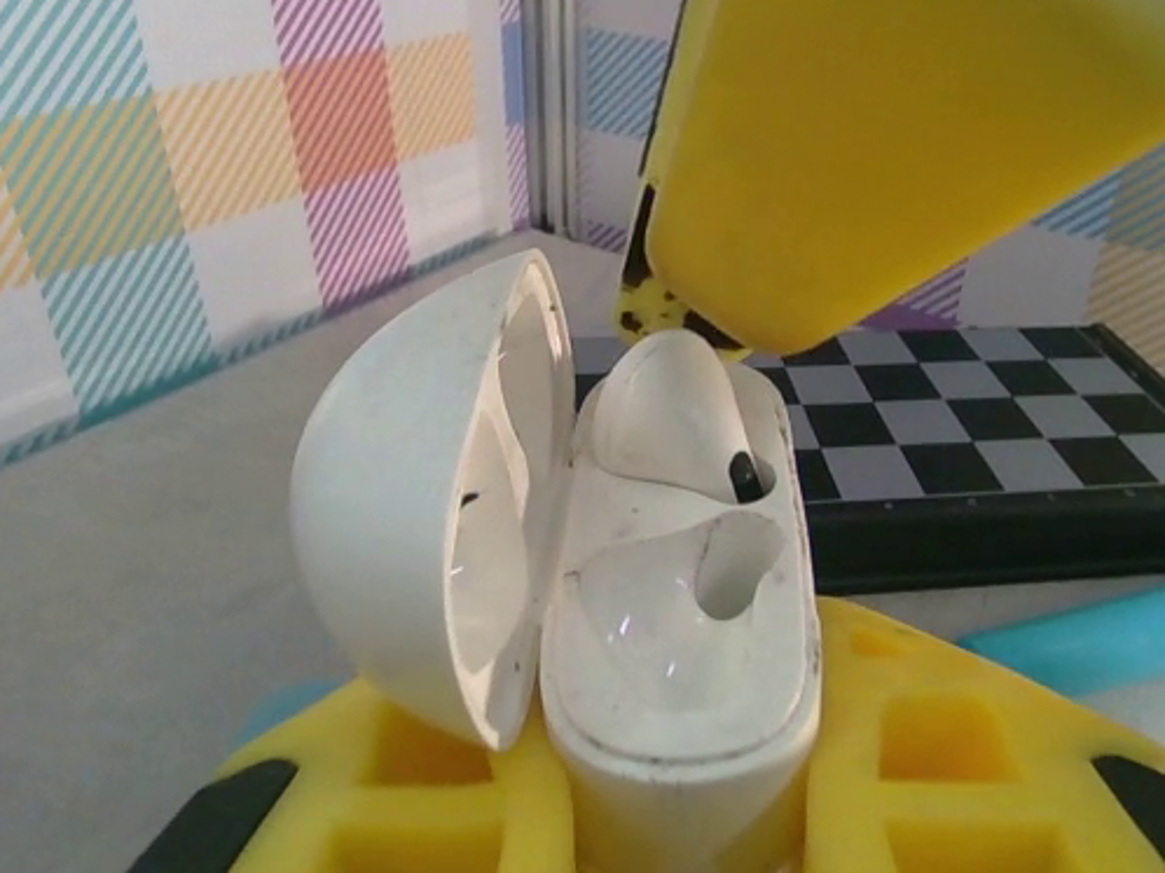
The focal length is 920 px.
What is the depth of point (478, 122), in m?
0.774
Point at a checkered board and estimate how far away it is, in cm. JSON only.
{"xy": [1042, 438], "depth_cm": 46.9}
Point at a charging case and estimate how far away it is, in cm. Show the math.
Position in the image: (480, 567)
Endpoints: (355, 351), (814, 736)
Size in pixels = sqrt((814 - 355)**2 + (736 - 351)**2) = 599 px
True size ~ 4.4 cm
Depth = focal length * true size / size in pixels = 920 * 4.4 / 599 = 6.8 cm
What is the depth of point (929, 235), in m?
0.064
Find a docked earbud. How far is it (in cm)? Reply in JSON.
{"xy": [667, 427], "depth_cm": 8.1}
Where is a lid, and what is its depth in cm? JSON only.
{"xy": [429, 476], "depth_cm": 5.9}
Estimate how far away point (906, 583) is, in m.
0.423
